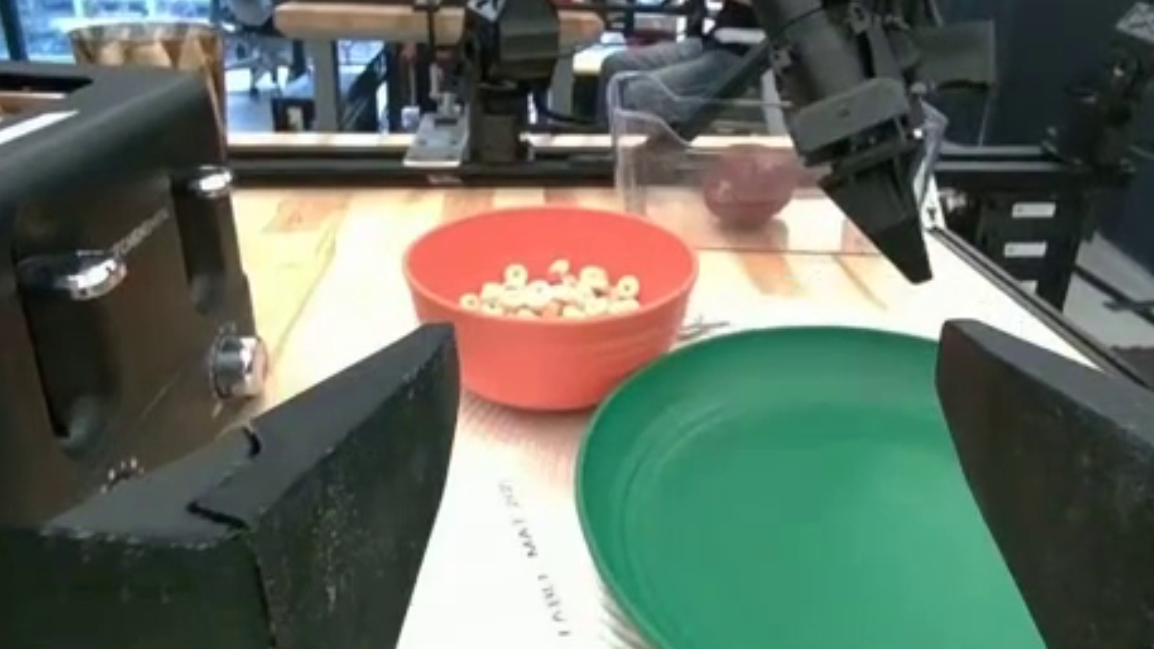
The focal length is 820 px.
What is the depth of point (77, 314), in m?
0.254
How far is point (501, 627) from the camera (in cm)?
28.8
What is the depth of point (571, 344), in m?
0.360
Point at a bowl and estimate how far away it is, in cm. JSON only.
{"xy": [549, 364], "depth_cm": 36.7}
